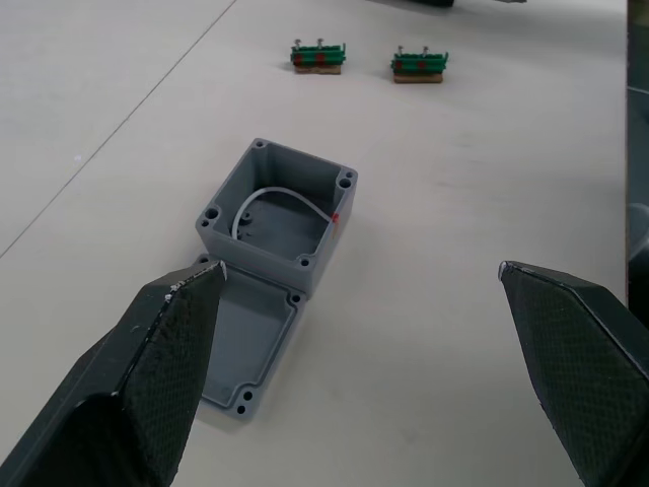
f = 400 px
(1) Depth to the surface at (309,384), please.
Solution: It's about 8.2 inches away.
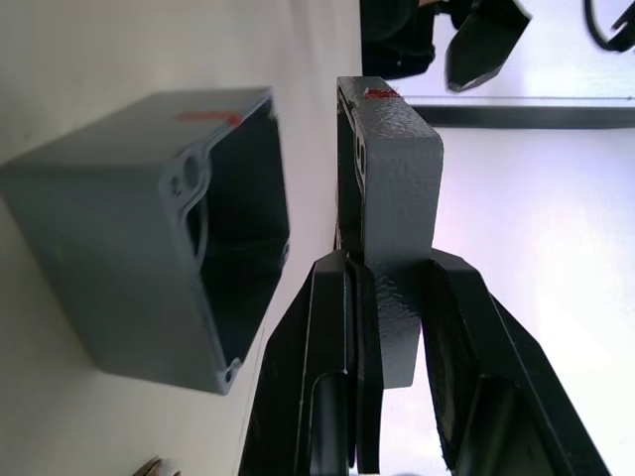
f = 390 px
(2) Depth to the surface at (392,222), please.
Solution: It's about 3.2 inches away.
